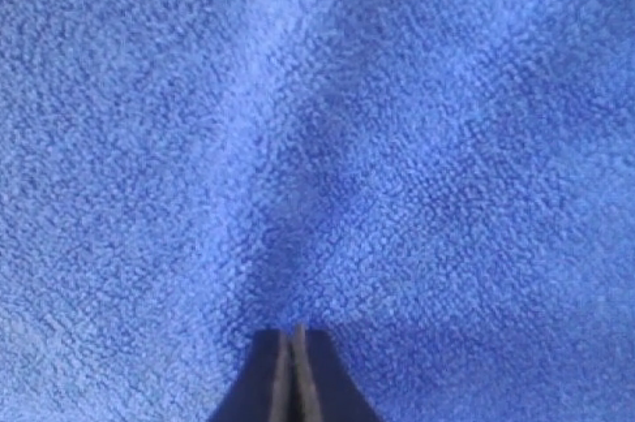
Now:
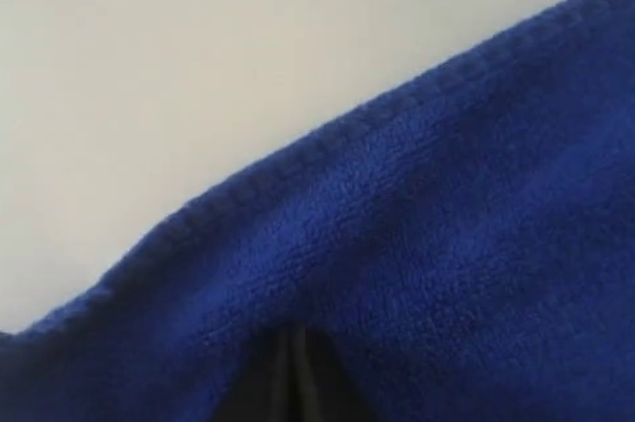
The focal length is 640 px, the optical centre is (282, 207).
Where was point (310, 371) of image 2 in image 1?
on the gripper
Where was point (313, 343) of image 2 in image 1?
on the gripper
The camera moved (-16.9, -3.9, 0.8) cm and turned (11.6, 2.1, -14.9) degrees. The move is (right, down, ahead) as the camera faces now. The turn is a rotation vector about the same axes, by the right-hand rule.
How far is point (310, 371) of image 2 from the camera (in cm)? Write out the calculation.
Same point in image 1: it moves with the camera, so can't triangulate
Depth ≈ 9.8 cm
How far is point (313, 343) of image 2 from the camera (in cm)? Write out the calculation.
Same point in image 1: it moves with the camera, so can't triangulate
Depth ≈ 10.9 cm
